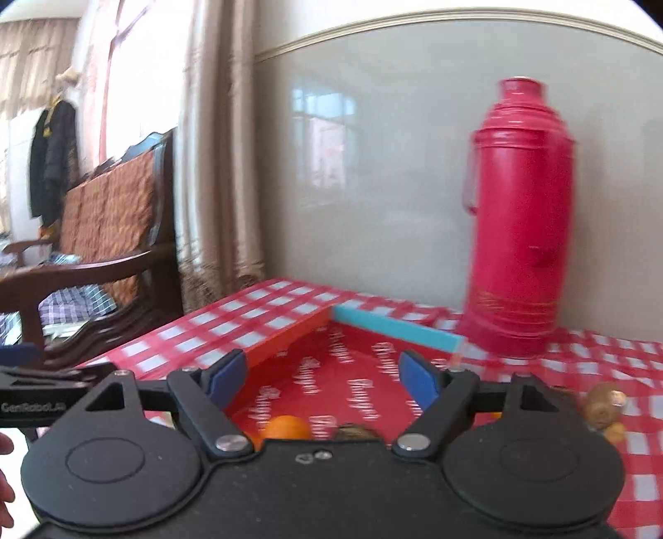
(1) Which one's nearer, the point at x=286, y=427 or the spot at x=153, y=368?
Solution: point at x=286, y=427
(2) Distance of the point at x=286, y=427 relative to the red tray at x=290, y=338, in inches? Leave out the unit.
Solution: 4.7
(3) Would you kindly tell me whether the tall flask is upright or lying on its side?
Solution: The tall flask is standing upright.
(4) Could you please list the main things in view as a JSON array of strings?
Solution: ["thermos flask", "checked tablecloth", "shallow box", "round orange item", "wooden seat", "curtains", "hanging dark clothing", "black gripper"]
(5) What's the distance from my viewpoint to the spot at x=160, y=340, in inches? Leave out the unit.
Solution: 15.7
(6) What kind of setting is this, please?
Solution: An indoor room in a home
